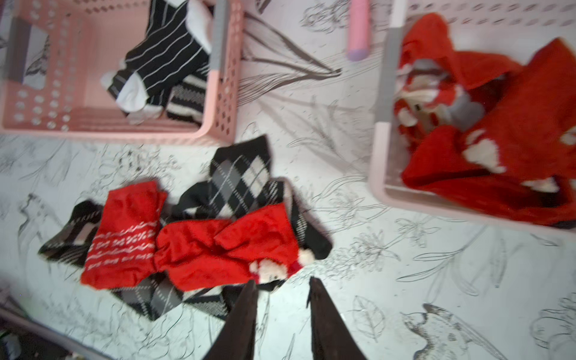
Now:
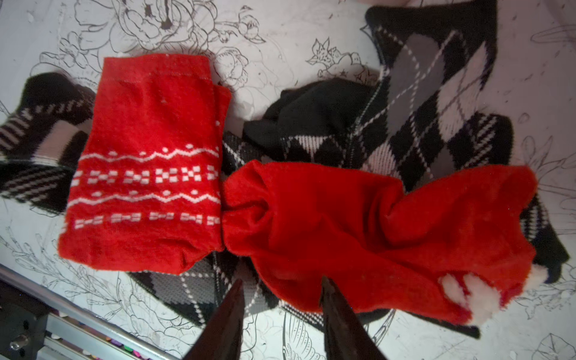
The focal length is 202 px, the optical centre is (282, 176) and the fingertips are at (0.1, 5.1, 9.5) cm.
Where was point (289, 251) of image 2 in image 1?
[179, 263]
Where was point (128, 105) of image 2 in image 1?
[117, 210]
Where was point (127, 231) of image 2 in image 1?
[110, 267]
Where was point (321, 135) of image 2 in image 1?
[195, 207]
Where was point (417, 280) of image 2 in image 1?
[235, 265]
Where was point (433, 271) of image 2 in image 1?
[247, 260]
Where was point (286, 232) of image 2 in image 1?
[178, 253]
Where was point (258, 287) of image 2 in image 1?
[172, 288]
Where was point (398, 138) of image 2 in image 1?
[231, 201]
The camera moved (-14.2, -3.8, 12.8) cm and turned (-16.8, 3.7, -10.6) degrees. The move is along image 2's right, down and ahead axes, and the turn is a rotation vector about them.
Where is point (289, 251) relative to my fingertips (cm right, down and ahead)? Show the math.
In image 1: (179, 263)
Lens distortion: small
With the camera's turn undone = (179, 263) rotated by (16.8, -3.7, 10.6) degrees = (161, 181)
Shift in x = 161 - 289 = -128 px
Pixels from centre = 161 - 282 = -121 px
Depth = (focal length · move right - pixels from centre · move ahead) / shift = (202 · (-14.2) - (-121) · 12.8) / (-128) = (-2868.4 - (-1548.8)) / (-128) = -1319.6 / (-128) = 10.3 cm
Right of the camera ≈ 0.3 cm
Down from the camera ≈ 3.6 cm
From the fingertips = (right, down, depth) - fingertips = (0.3, 3.6, 10.3) - (0.1, 5.1, 9.5) = (0.2, -1.5, 0.8) cm
Would closing now pinch that exact spot? maybe
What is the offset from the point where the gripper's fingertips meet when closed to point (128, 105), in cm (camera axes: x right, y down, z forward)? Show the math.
In image 1: (117, 210)
Lens distortion: small
With the camera's turn undone = (117, 210) rotated by (16.8, -3.7, 10.6) degrees = (93, 116)
Shift in x = 93 - 128 = -35 px
Pixels from centre = 93 - 282 = -189 px
Depth = (focal length · move right - pixels from centre · move ahead) / shift = (202 · (-14.2) - (-189) · 12.8) / (-35) = (-2868.4 - (-2419.2)) / (-35) = -449.2 / (-35) = 12.8 cm
Right of the camera ≈ -9.7 cm
Down from the camera ≈ -4.2 cm
From the fingertips = (right, down, depth) - fingertips = (-9.7, -4.2, 12.8) - (0.1, 5.1, 9.5) = (-9.8, -9.3, 3.3) cm
Would closing now pinch that exact spot? no
